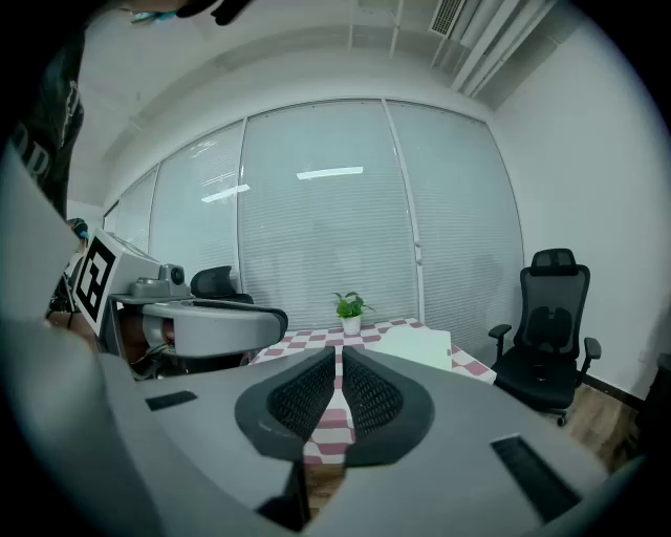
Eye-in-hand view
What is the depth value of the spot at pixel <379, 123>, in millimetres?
about 905 mm
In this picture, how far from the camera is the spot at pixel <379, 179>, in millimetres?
about 907 mm
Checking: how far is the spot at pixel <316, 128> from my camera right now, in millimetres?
about 902 mm
